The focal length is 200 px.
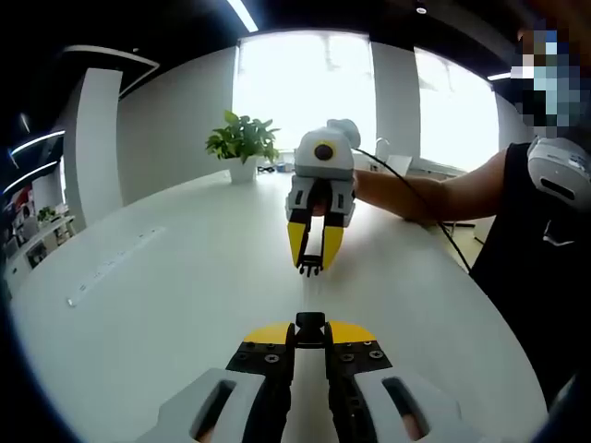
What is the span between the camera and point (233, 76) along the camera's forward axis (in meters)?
1.77

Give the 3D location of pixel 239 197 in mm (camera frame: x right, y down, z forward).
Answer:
(-216, -117, 618)

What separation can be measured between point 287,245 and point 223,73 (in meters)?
2.72

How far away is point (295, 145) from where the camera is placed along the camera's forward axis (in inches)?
87.71

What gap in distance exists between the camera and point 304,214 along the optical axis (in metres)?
0.23

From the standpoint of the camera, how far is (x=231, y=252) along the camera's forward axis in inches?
11.27

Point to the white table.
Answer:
(138, 305)

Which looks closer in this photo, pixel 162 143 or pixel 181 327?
pixel 181 327

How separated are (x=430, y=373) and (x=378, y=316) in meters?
0.08

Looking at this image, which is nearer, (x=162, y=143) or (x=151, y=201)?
(x=151, y=201)

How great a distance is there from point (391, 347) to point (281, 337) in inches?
4.21

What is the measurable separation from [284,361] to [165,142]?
3139 millimetres

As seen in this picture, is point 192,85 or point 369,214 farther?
point 192,85

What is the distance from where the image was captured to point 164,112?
1.88 meters

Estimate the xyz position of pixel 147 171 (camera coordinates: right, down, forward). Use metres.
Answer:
(-2.489, -0.968, 2.236)

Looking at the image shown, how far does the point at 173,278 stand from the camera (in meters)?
0.22

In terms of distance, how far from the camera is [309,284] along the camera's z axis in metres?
0.22

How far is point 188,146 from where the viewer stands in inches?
83.80
